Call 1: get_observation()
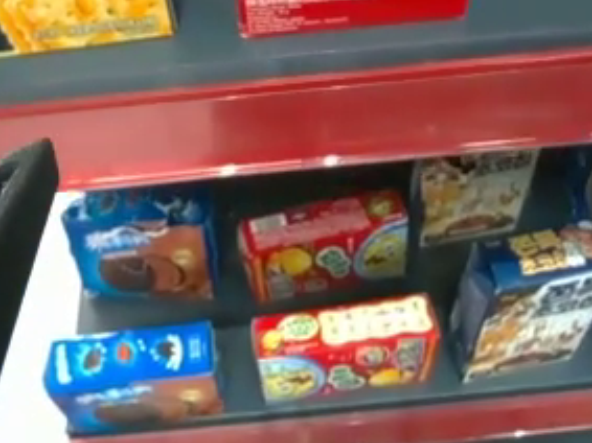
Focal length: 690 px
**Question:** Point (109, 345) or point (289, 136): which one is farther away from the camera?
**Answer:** Point (109, 345).

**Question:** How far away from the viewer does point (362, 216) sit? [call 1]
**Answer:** 604mm.

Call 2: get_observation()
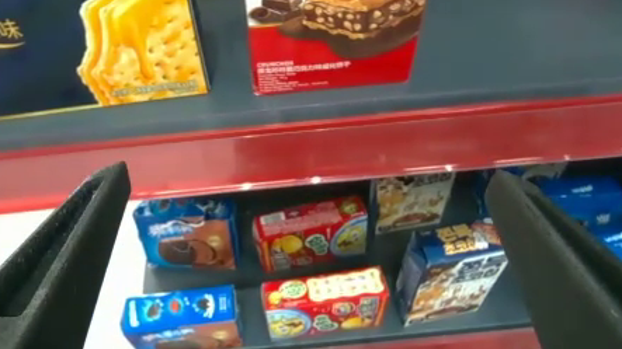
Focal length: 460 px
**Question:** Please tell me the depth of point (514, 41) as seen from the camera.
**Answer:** 330mm.

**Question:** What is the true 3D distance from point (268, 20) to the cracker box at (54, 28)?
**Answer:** 114mm.

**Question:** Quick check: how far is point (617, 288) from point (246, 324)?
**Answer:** 548mm.

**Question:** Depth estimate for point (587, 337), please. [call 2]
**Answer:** 87mm.

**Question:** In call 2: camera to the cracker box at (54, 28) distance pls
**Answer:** 239mm.

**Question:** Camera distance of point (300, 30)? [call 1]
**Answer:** 286mm.

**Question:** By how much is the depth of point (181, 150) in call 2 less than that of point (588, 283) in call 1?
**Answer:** 244mm.

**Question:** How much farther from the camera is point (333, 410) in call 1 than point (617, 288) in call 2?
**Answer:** 509mm.

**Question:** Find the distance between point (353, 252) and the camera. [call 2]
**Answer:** 643mm.

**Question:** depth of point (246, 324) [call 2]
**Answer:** 589mm.

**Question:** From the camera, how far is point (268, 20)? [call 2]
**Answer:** 247mm.

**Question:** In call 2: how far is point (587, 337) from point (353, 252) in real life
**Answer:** 562mm.

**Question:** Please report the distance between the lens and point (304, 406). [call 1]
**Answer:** 599mm.

